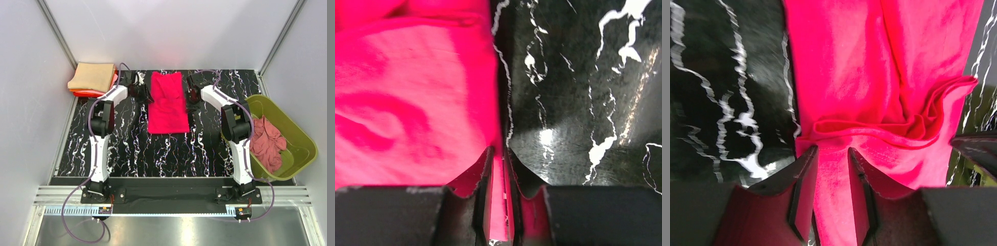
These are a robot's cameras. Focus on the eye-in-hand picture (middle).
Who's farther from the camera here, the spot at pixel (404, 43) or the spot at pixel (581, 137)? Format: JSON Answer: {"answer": "spot at pixel (581, 137)"}
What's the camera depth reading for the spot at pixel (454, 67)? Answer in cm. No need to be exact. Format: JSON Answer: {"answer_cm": 13}
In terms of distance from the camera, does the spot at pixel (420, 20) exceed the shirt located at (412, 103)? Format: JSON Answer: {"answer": false}
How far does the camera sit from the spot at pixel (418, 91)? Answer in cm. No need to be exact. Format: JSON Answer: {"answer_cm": 14}
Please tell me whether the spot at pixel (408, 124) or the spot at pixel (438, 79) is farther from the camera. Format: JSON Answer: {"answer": "spot at pixel (408, 124)"}
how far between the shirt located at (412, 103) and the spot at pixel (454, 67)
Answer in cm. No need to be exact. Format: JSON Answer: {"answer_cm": 4}
